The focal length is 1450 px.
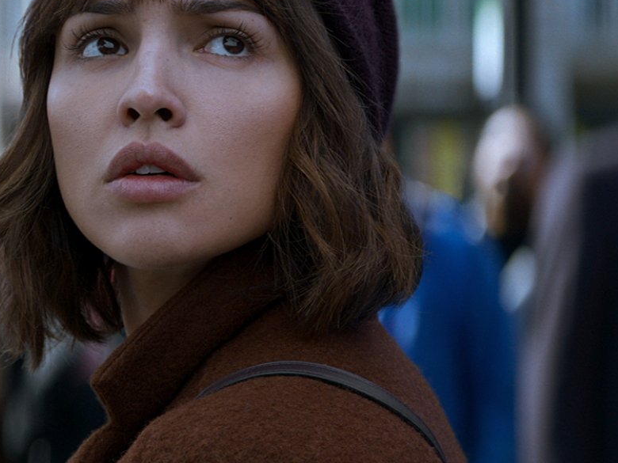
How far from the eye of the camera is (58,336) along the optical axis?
162 cm

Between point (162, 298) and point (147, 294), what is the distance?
2 centimetres

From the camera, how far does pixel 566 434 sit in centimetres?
377

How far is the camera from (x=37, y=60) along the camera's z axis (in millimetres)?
1473

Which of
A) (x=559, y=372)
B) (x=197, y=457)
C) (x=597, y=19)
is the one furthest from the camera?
(x=597, y=19)

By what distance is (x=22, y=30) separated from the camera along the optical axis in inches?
59.3

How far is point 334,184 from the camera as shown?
133cm

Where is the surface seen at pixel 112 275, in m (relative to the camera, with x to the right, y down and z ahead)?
(-0.22, 0.05, 1.62)

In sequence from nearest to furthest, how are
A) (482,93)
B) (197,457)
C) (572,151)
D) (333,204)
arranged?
(197,457), (333,204), (572,151), (482,93)

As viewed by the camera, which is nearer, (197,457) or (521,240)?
(197,457)

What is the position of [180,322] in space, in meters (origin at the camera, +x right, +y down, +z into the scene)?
(-0.12, 0.08, 1.30)

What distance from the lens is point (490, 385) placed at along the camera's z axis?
13.8ft

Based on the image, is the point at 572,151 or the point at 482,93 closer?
the point at 572,151

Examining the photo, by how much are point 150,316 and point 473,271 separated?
282 cm

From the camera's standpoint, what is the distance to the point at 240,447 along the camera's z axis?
1104 mm

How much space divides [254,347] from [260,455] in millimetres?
186

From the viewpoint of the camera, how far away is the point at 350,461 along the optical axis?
1129 millimetres

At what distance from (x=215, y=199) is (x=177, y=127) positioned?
75 millimetres

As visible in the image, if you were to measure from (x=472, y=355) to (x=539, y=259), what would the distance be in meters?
0.37

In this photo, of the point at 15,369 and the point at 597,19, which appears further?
the point at 597,19

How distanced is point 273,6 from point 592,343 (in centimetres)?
263

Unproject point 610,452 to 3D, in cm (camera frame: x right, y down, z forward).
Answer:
(78, 57, 381)

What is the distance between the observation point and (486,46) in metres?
5.46
